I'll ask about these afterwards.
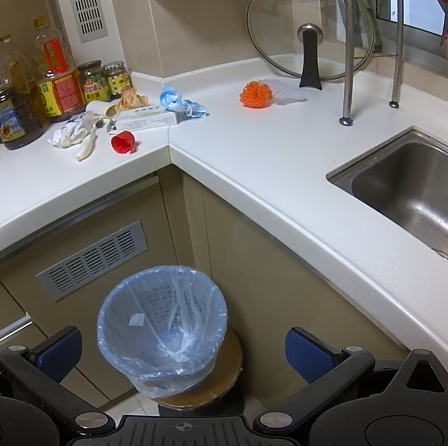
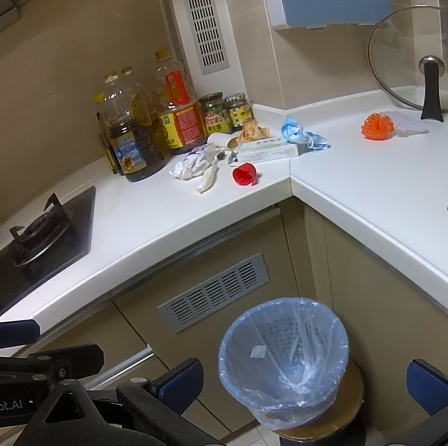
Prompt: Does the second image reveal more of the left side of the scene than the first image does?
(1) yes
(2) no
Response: 1

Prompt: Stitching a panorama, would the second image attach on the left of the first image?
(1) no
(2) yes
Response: 2

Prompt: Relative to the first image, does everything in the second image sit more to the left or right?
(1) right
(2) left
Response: 1

